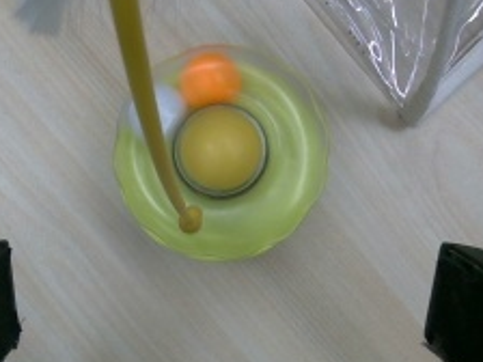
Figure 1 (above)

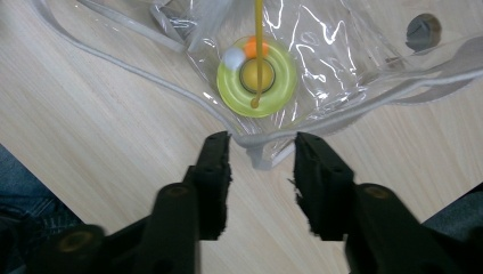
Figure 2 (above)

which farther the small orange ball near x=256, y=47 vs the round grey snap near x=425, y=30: the round grey snap
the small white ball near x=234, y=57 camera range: 0.267 meters
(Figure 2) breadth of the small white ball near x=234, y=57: 0.023 meters
